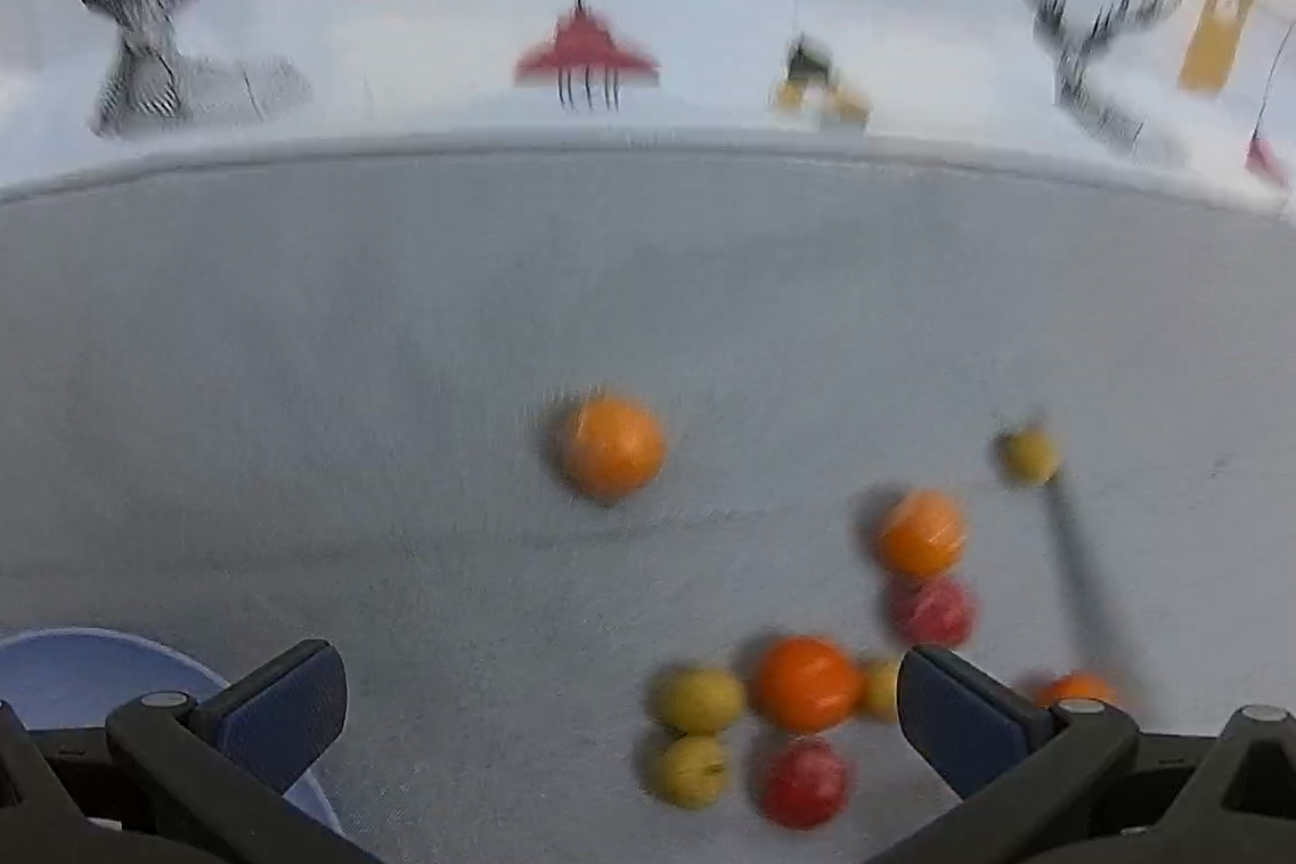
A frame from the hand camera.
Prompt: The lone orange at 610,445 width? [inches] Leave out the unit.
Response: 1.5

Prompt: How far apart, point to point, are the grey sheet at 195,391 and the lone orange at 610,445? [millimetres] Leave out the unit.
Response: 171

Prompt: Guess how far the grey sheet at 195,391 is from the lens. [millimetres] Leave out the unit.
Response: 313

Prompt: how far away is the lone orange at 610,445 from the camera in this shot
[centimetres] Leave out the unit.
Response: 31.0

